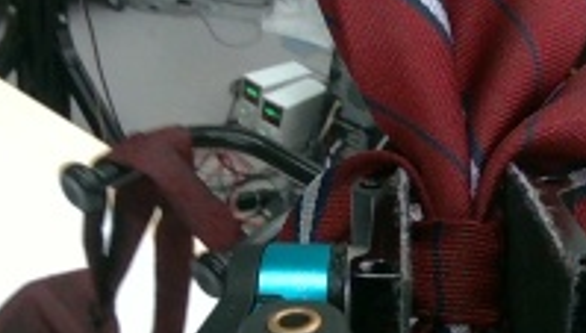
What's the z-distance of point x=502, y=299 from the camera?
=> From the viewpoint of this photo, point x=502, y=299 is 9.7 cm away.
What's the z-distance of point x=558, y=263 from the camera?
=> From the viewpoint of this photo, point x=558, y=263 is 7.3 cm away.
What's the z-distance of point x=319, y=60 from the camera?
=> From the viewpoint of this photo, point x=319, y=60 is 233.3 cm away.
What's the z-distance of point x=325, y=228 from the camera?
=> From the viewpoint of this photo, point x=325, y=228 is 11.6 cm away.
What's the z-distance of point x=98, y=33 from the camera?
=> From the viewpoint of this photo, point x=98, y=33 is 220.3 cm away.
